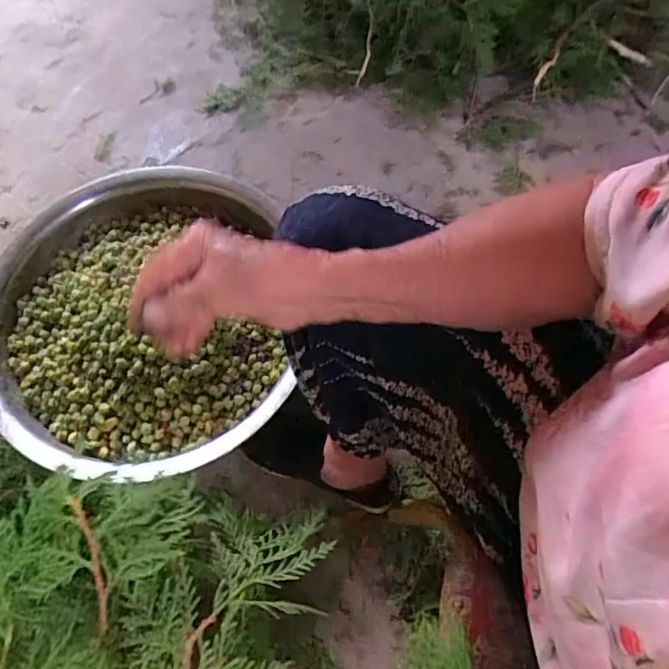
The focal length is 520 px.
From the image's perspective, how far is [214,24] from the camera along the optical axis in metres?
1.099

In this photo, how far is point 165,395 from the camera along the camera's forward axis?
0.650 meters

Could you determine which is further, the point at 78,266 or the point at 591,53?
the point at 591,53

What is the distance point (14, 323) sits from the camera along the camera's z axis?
700 mm

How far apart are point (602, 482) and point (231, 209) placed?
642mm

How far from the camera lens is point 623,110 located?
107.2 centimetres

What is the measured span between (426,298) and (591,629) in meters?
0.201

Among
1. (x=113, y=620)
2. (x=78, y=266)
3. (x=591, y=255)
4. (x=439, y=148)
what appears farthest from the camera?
(x=439, y=148)

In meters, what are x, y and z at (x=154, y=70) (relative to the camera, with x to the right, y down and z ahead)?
(-0.394, -0.576, 1.106)

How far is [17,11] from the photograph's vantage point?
111.0 centimetres

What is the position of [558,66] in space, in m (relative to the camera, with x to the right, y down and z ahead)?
(0.406, -0.490, 0.968)

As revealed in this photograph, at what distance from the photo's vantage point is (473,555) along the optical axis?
0.439 m

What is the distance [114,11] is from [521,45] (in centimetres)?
94.4

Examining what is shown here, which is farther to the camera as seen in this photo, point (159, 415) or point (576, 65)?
point (576, 65)

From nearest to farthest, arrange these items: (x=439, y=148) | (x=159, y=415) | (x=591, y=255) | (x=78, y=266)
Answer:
(x=591, y=255)
(x=159, y=415)
(x=78, y=266)
(x=439, y=148)

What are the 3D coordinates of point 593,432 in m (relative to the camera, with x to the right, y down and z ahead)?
(0.150, 0.057, 0.315)

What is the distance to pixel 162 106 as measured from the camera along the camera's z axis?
102.0cm

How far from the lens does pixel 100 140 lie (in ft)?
3.221

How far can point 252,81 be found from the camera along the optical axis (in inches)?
40.27

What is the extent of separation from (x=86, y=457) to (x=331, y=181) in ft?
2.004

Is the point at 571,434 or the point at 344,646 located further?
the point at 344,646

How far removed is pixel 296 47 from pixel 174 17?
34.3 centimetres

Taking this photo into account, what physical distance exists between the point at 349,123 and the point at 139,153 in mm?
410
